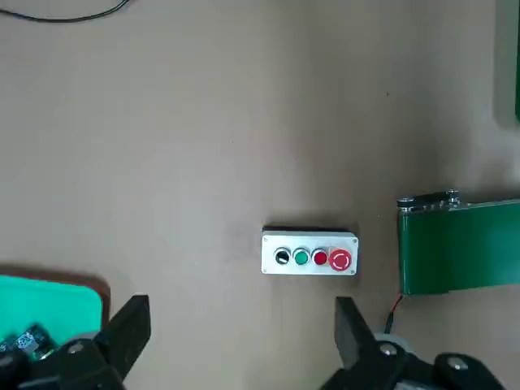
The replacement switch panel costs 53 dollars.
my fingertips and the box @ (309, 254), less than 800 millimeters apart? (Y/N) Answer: Y.
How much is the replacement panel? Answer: The replacement switch panel costs 53 dollars.
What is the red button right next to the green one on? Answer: It is on the light grey control panel box.
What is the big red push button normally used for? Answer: A button like that is normally used as an emergency stop to shut down a machine quickly.
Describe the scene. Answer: A plain beige-grey surface is seen from above, with a small light grey control box holding a row of round controls near the middle. A dark green object with a wire below it is on the right, and a bright teal-green item is at the lower left. Two black gripper fingers reach in from the bottom edge.
